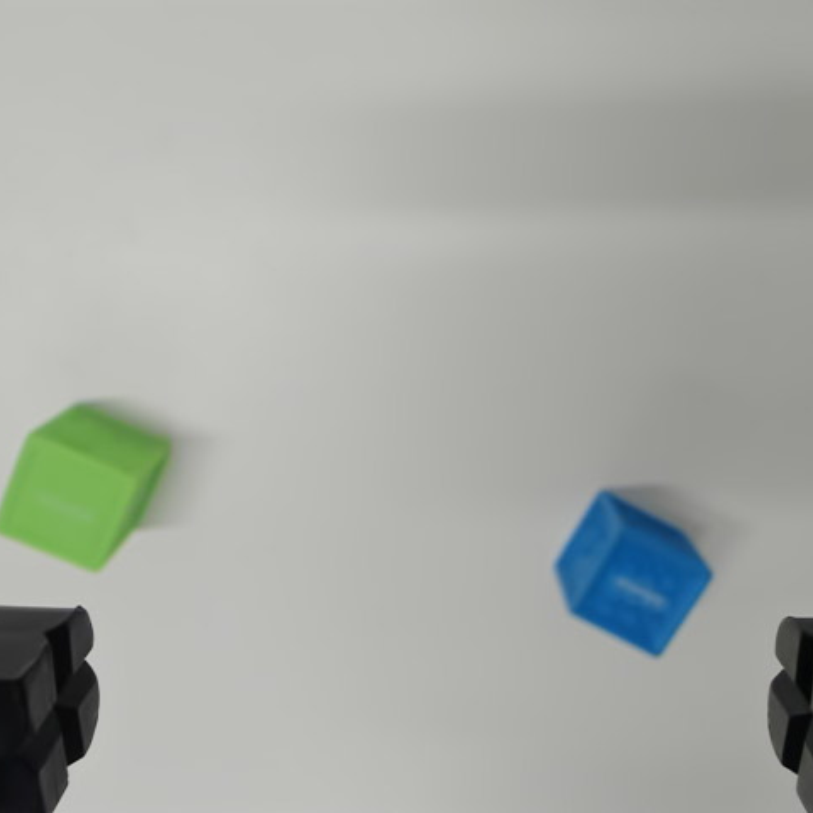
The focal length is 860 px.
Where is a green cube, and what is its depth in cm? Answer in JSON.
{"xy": [80, 483], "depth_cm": 40.2}
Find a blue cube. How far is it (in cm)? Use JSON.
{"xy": [632, 571], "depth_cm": 42.5}
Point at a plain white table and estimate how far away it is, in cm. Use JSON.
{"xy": [439, 221], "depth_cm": 43.0}
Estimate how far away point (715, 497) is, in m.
0.470
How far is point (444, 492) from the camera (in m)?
0.468
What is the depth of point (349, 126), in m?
0.418
